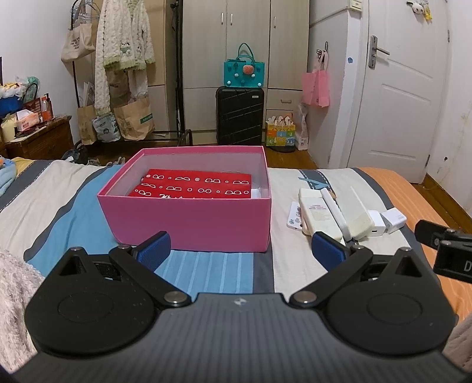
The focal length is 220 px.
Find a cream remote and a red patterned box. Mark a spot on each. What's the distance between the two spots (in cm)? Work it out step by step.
Cream remote: at (317, 214), depth: about 38.1 cm
Red patterned box: at (198, 184), depth: about 46.7 cm
Gap across the image: about 23.7 cm
Depth gap = 46.7 - 38.1 = 8.6 cm
Straight-line distance = sqrt(gap across the image^2 + depth gap^2) = sqrt(23.7^2 + 8.6^2) = 25.2 cm
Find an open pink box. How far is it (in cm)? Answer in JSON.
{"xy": [189, 224], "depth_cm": 31.9}
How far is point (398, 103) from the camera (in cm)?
113.1
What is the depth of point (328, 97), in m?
1.336
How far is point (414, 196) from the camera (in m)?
0.478
